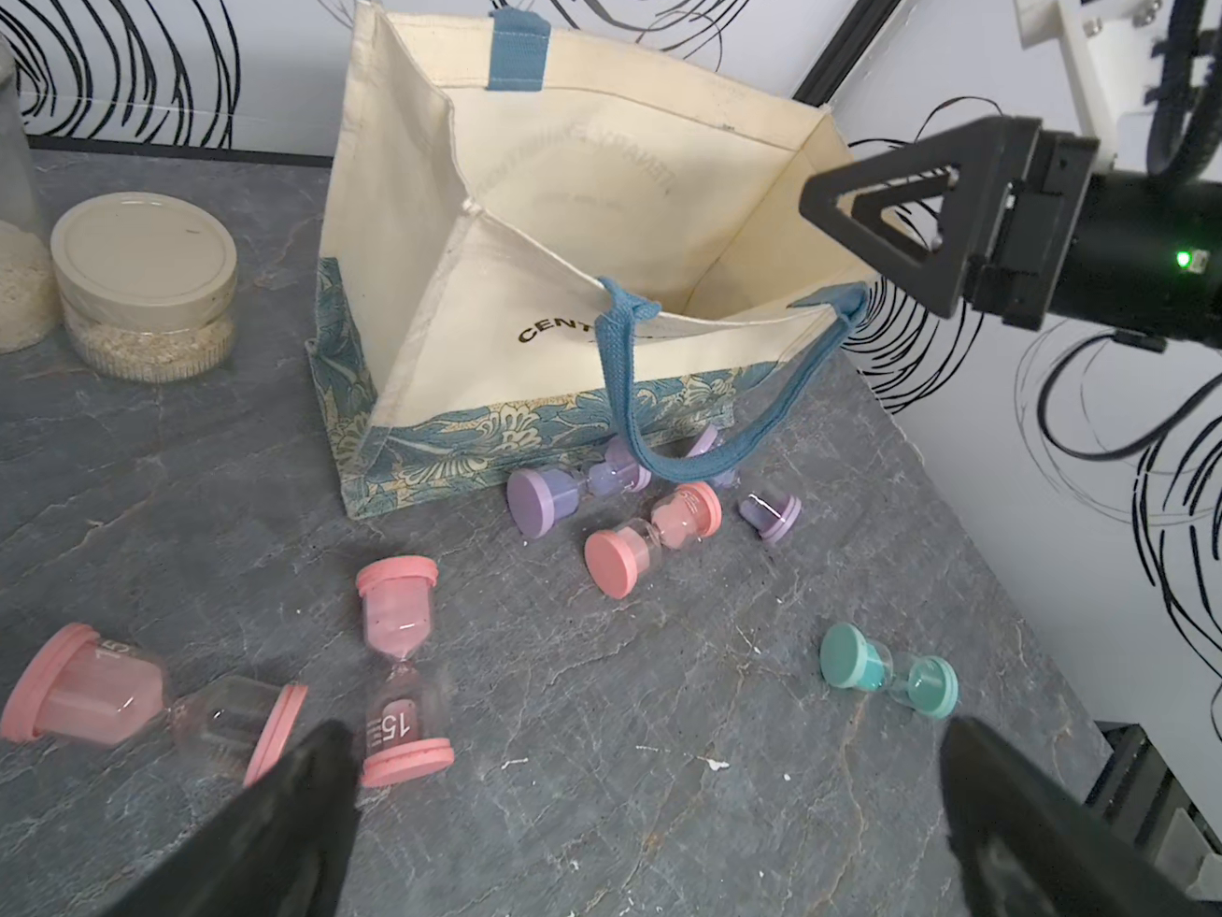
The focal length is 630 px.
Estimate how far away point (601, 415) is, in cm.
43.7
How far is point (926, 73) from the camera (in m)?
0.702
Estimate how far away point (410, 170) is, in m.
0.289
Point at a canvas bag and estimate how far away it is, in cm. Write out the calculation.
Pixel: (543, 162)
Endpoints: (318, 257), (864, 289)
Span in pixels = √((864 − 318)² + (289 − 257)²) = 547 px
Physical span ≈ 32.2 cm
Distance from the camera = focal length × physical span ÷ span in pixels = 630 × 32.2 ÷ 547 = 37.1 cm
